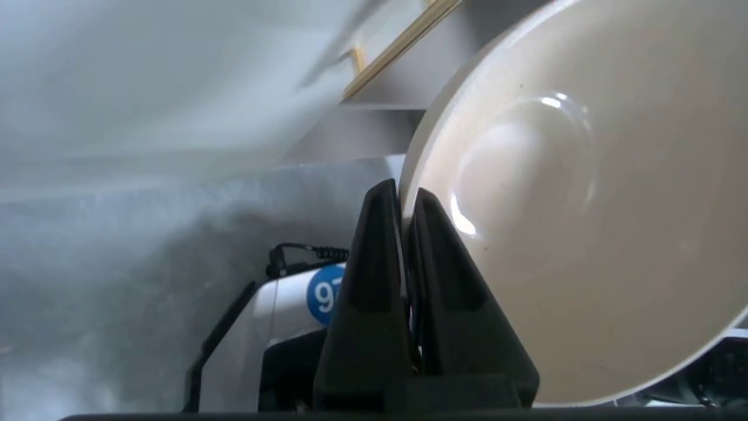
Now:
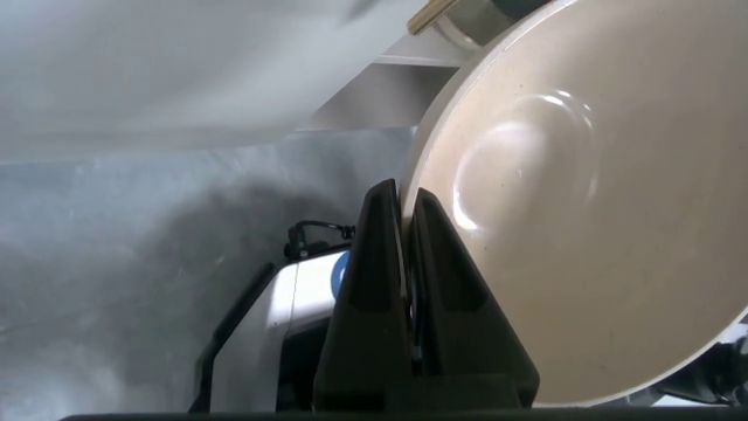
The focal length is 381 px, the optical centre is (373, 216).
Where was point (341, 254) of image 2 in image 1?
[317, 271]
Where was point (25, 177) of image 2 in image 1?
[32, 209]
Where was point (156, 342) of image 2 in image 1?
[147, 359]
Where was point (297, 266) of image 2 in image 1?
[277, 282]
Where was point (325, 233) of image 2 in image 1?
[303, 254]
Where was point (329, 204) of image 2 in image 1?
[310, 228]
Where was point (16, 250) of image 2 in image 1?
[22, 275]
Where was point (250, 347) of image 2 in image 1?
[234, 357]
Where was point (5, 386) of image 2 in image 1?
[6, 402]
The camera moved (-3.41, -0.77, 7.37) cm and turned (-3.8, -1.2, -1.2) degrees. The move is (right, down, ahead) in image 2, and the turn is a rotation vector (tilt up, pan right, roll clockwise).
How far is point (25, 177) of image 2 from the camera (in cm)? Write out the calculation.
Match in image 1: (32, 209)
Lens distortion: small
Without the rotation = (32, 209) rotated by (3.8, 1.2, 1.2) degrees = (45, 177)
Parallax in x = 45 - 25 = 20 px
Pixels from centre = 45 - 373 = -328 px
Depth = (focal length * move right - pixels from centre * move ahead) / parallax = (381 * (-3.41) - (-328) * 7.37) / 20 = (-1299.21 - (-2417.36)) / 20 = 1118.15 / 20 = 55.9 cm
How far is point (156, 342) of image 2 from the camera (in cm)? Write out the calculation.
Match in image 1: (147, 359)
Lens distortion: small
Without the rotation = (147, 359) rotated by (3.8, 1.2, 1.2) degrees = (160, 325)
Parallax in y = 325 - 342 = -17 px
Pixels from centre = 325 - 216 = 109 px
Depth = (focal length * move down - pixels from centre * move ahead) / parallax = (381 * (-0.77) - 109 * 7.37) / (-17) = (-293.37 - 803.33) / (-17) = -1096.7 / (-17) = 64.5 cm
